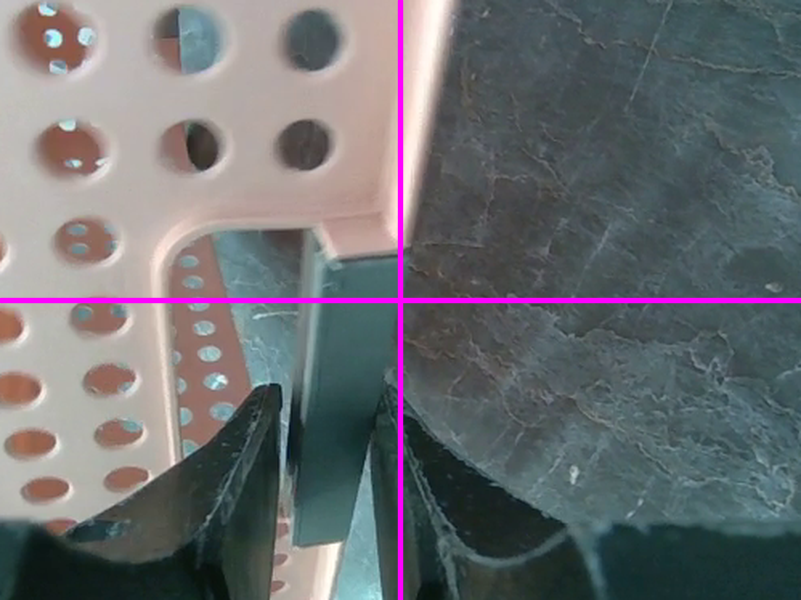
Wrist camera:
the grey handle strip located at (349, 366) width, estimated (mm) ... 16
